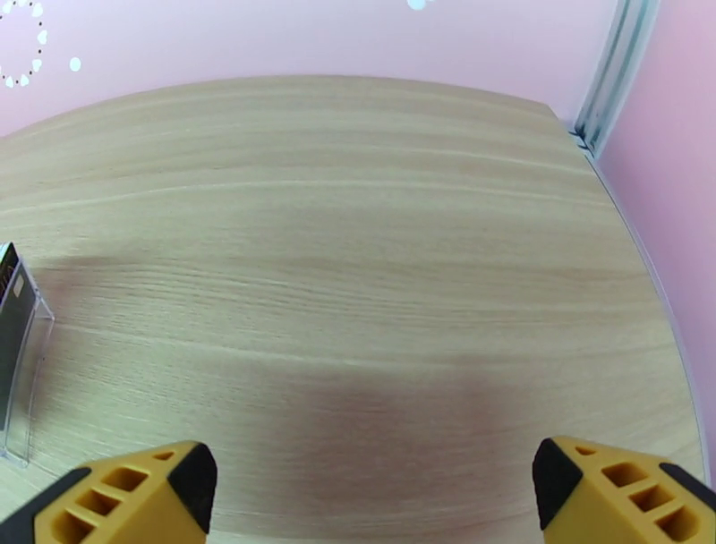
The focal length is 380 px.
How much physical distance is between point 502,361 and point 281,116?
10.56 inches

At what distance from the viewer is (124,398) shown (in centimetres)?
15.5

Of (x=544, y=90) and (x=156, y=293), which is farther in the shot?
(x=544, y=90)

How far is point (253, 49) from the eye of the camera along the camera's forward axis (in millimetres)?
340

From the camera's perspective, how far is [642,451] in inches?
6.08

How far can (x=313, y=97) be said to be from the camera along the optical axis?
1.089 feet

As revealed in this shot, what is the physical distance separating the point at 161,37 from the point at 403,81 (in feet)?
0.955

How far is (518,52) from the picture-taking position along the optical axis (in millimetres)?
340

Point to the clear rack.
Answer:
(31, 359)

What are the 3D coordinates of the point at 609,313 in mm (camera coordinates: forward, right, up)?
(210, 157, -22)

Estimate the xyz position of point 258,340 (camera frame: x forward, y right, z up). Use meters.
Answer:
(0.184, -0.057, -0.030)

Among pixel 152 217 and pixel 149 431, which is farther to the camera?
pixel 152 217

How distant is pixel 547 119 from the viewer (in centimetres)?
35.9

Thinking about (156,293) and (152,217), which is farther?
(152,217)

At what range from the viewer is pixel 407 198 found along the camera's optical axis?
0.254 meters

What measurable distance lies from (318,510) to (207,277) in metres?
0.140

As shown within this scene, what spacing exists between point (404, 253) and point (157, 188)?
0.192 m

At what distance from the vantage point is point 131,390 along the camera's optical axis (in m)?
0.158

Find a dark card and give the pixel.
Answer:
(7, 313)
